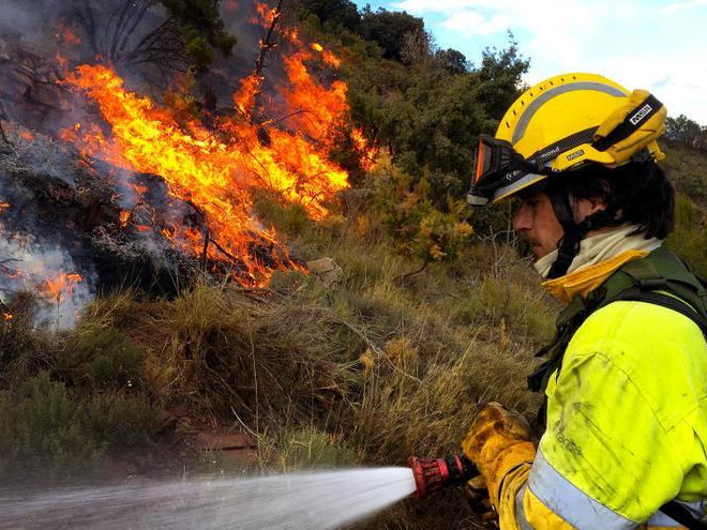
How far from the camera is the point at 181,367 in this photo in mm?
3631

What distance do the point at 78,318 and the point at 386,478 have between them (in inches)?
106

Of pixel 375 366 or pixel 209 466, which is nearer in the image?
pixel 209 466

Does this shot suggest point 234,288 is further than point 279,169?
No

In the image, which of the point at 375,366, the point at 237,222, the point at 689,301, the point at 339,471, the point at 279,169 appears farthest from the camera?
the point at 279,169

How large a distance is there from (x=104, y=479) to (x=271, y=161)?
941 cm

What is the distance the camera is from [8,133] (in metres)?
4.94

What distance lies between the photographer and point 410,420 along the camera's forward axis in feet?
11.1

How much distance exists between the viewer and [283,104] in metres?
15.0

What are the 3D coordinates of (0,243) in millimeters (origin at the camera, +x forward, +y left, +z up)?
(4048, 2808, 171)

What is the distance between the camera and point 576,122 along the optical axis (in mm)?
1775

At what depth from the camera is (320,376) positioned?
3895 mm

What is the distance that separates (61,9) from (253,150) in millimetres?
5490

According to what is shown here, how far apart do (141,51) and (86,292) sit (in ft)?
33.3

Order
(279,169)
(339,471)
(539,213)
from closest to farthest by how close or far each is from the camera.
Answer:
(539,213) < (339,471) < (279,169)

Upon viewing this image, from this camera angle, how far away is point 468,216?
910 cm

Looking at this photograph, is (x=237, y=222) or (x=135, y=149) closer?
(x=237, y=222)

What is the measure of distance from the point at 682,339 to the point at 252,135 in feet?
40.0

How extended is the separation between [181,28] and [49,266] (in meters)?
10.4

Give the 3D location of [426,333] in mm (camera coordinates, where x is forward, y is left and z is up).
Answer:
(5086, -716, -671)

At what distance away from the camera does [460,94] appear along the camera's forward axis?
1062 centimetres

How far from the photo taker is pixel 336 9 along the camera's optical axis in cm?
2397

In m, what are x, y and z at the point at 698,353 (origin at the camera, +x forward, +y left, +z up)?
(1.35, -0.88, -0.23)
